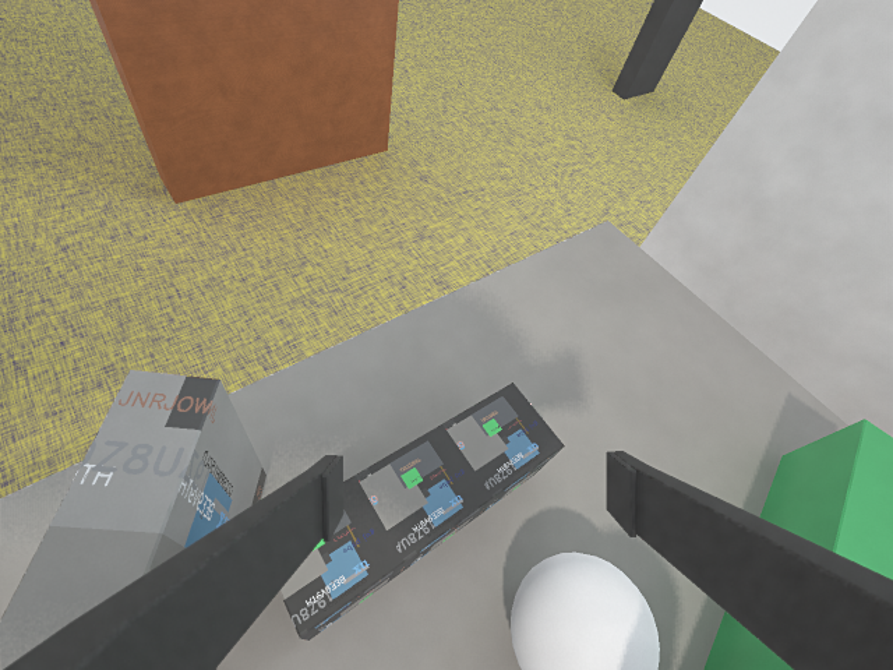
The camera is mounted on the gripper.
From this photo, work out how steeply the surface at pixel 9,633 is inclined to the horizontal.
0°

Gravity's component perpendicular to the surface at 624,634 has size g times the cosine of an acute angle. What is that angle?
9°

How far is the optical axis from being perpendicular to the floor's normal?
53°

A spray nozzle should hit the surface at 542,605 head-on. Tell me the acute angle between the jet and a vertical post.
55°

